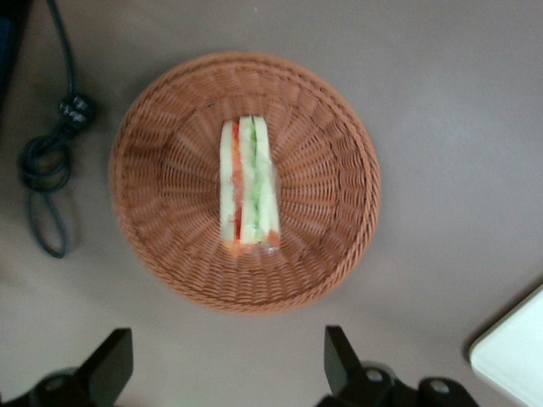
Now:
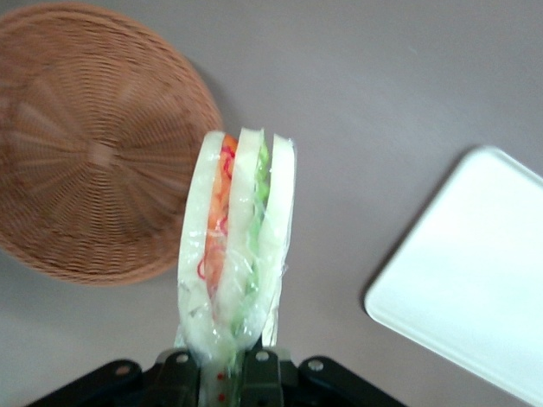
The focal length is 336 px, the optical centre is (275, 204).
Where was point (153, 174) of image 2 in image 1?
[293, 214]
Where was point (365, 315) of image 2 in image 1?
[466, 364]
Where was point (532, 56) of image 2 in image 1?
out of view
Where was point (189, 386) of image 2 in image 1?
on the gripper
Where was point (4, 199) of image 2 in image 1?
[154, 222]
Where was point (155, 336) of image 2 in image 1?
[260, 355]
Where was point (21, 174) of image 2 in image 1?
[168, 199]
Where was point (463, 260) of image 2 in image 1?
out of view
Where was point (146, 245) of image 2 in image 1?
[276, 279]
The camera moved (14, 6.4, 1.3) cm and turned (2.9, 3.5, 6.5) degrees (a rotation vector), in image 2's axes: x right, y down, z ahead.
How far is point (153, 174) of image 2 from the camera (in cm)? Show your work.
Same point in image 1: (293, 214)
Lens distortion: small
With the camera's turn undone = (293, 214) rotated by (-2.9, -3.5, -6.5) degrees = (275, 230)
Shift in x = 275 - 153 = 122 px
Pixels from centre = 275 - 275 = 0 px
Depth = (focal length × move right - pixels from centre × move ahead) / shift = (336 × 14 - 0 × 1.3) / 122 = (4704 - 0) / 122 = 4704 / 122 = 38.6 cm
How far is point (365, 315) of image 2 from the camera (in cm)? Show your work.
Same point in image 1: (466, 364)
Lens distortion: small
With the camera's turn undone = (466, 364) rotated by (-2.9, -3.5, -6.5) degrees = (461, 358)
Shift in x = 461 - 365 = 96 px
Pixels from centre = 461 - 275 = 186 px
Depth = (focal length × move right - pixels from centre × move ahead) / shift = (336 × 14 - 186 × 1.3) / 96 = (4704 - 241.8) / 96 = 4462.2 / 96 = 46.5 cm
